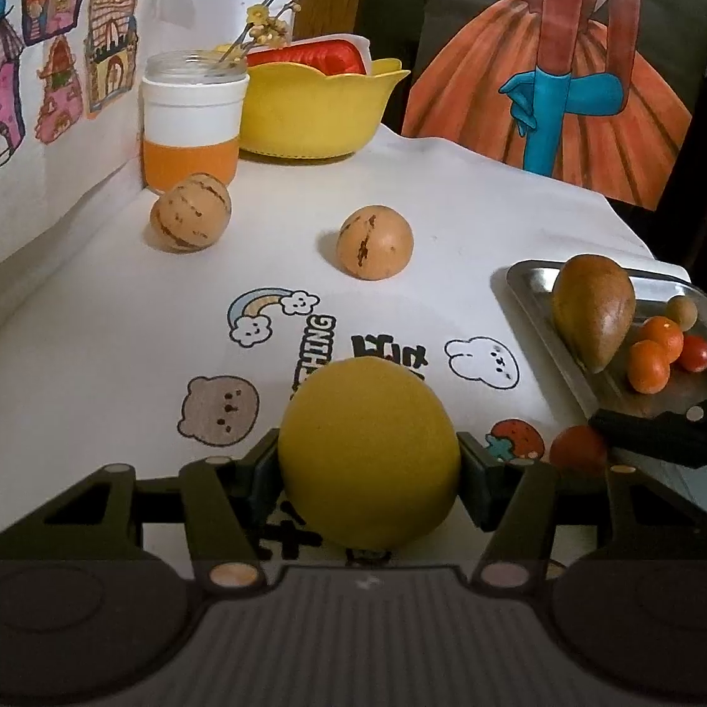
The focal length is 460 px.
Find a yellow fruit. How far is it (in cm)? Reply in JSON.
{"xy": [370, 458], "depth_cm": 11.5}
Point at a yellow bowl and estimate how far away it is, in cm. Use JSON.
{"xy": [301, 112], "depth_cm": 36.1}
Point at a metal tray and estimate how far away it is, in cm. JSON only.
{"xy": [595, 396], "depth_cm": 20.4}
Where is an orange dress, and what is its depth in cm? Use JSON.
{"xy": [622, 157], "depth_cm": 79.3}
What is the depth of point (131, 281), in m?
0.24
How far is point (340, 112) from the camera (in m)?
0.38
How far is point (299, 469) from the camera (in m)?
0.12
